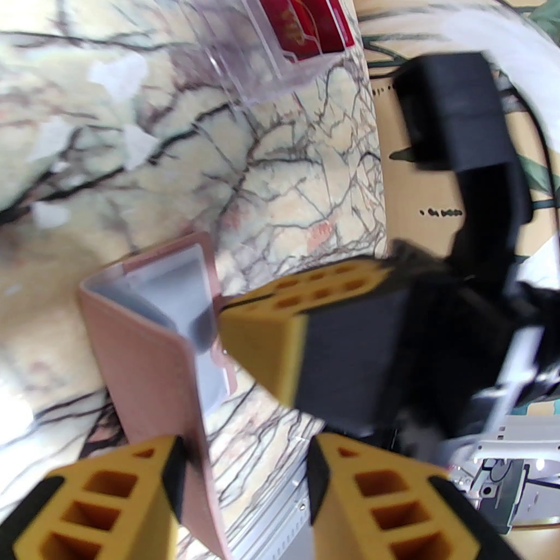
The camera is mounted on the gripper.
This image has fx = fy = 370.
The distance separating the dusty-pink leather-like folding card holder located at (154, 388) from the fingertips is 3cm.
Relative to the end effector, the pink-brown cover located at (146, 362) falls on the left.
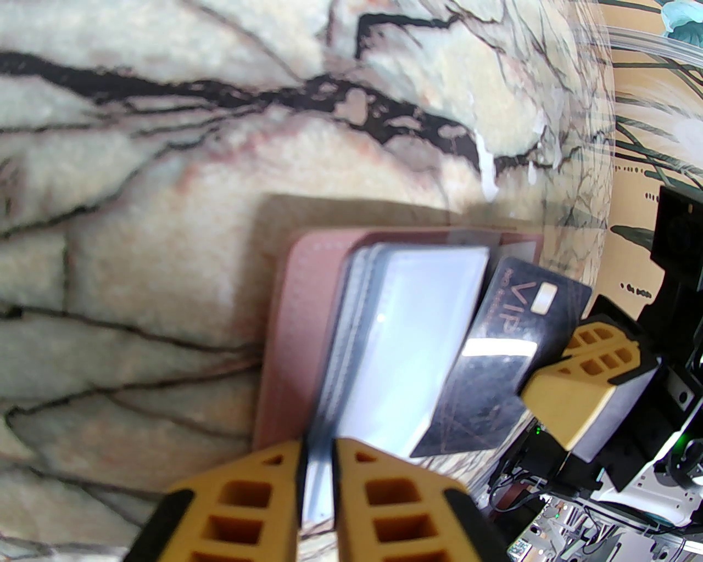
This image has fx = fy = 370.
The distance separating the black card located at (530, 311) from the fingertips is 9cm.
